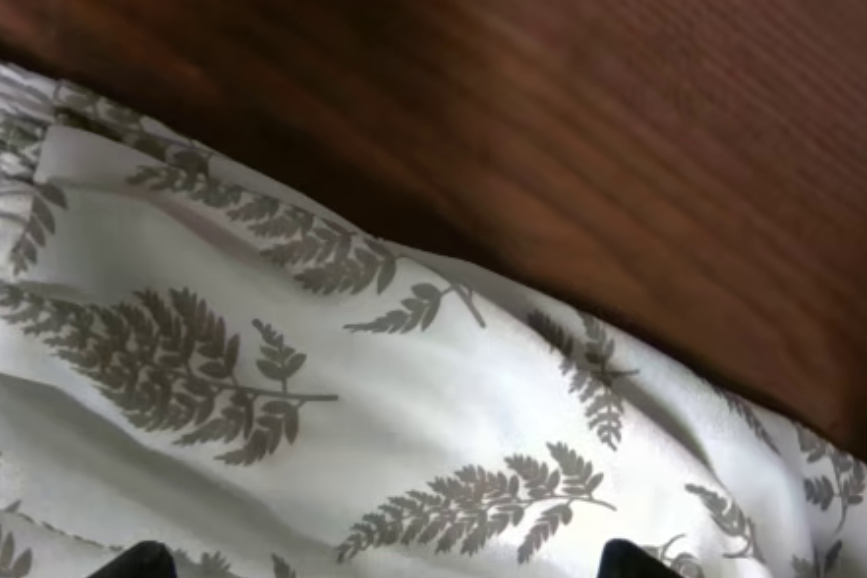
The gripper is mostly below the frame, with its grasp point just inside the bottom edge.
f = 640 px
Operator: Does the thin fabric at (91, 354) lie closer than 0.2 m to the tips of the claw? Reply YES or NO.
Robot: YES
